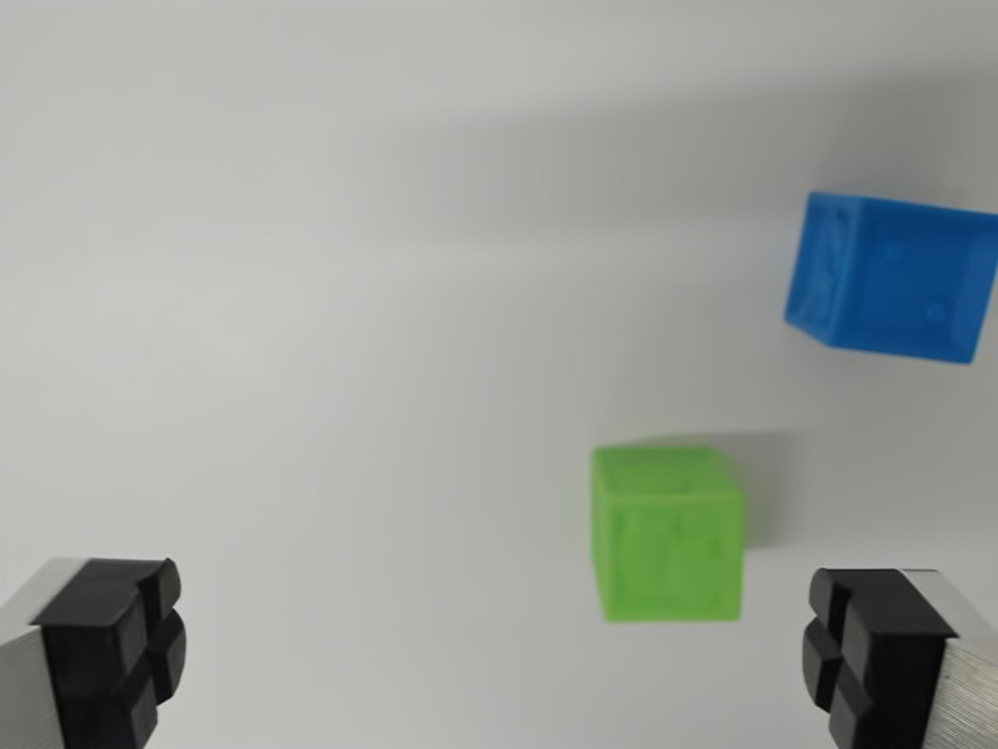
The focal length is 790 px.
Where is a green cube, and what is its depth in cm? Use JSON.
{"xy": [665, 537], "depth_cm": 30.8}
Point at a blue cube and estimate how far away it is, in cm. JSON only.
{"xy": [891, 276], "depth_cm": 28.1}
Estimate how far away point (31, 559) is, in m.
0.37
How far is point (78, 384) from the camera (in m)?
0.35
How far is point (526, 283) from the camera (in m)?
0.34
